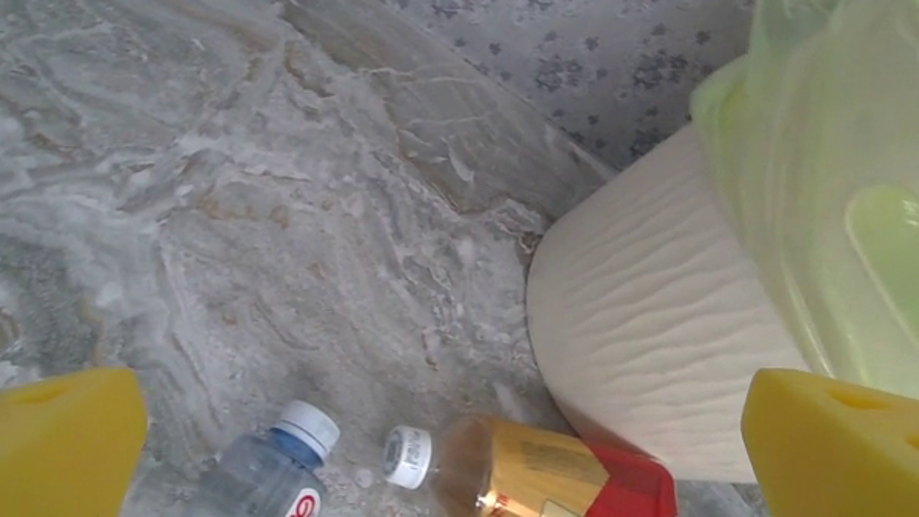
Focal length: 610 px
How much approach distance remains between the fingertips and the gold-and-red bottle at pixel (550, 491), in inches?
I'd say 6.1 inches.

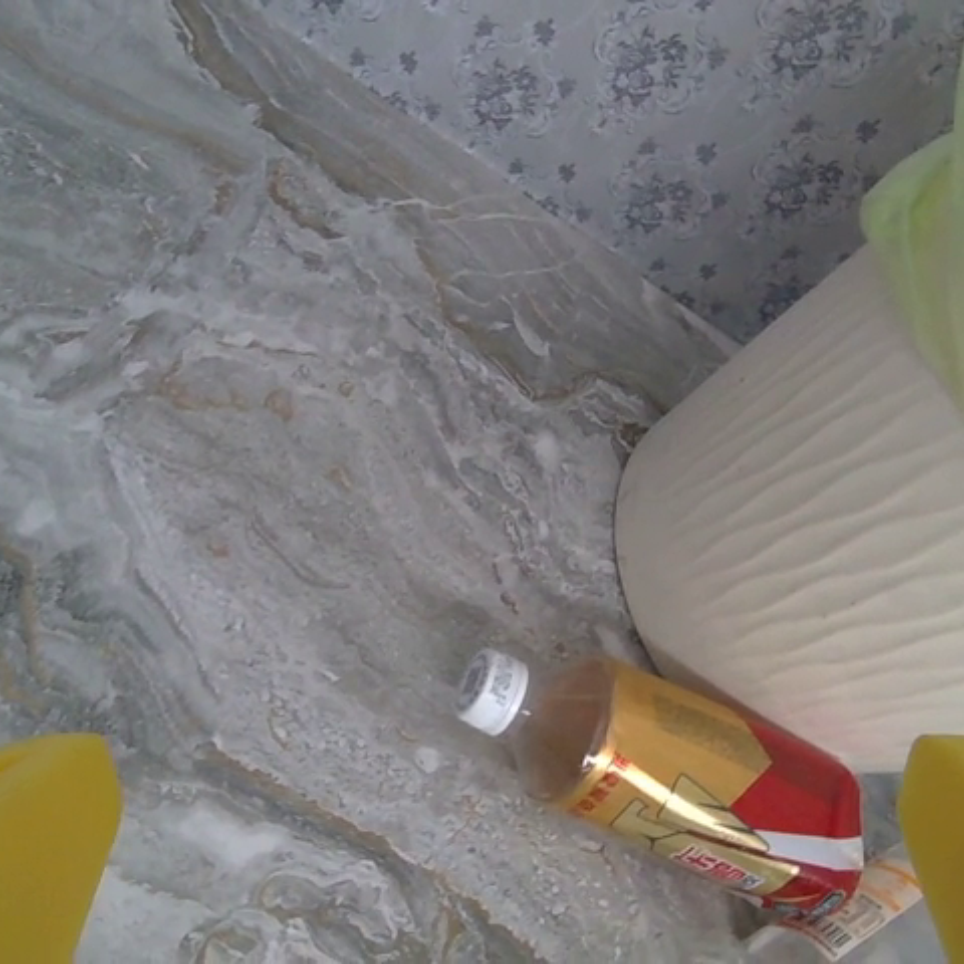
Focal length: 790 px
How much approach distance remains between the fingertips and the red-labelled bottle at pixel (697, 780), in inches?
I'd say 6.2 inches.

